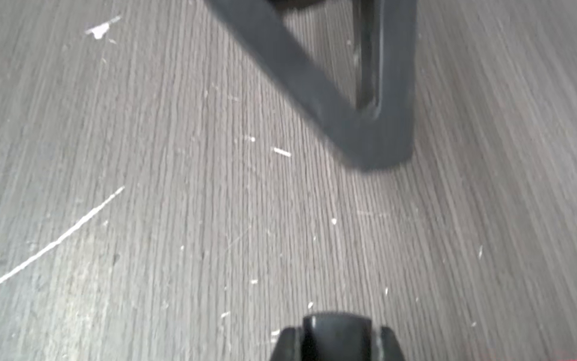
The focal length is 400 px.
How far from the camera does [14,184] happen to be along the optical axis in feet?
0.676

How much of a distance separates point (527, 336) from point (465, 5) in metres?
0.189

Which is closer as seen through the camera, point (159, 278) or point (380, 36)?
point (380, 36)

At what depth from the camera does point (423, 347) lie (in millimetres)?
173

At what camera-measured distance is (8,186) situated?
20.6cm

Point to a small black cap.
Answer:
(334, 341)

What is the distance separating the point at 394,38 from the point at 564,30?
8.74 inches

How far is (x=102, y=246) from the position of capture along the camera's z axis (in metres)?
0.194

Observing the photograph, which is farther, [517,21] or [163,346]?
[517,21]

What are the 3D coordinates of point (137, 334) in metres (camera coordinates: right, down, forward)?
(-0.058, 0.055, 0.180)

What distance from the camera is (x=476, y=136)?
0.690 ft

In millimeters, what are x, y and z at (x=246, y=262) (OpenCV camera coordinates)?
(-17, 32, 189)

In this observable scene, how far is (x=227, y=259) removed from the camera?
19.0 centimetres

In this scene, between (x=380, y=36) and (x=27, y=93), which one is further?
(x=27, y=93)

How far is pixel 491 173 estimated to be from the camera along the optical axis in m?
0.202

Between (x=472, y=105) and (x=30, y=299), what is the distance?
0.744ft

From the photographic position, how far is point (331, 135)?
106 millimetres

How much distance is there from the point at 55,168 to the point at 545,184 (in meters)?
0.244
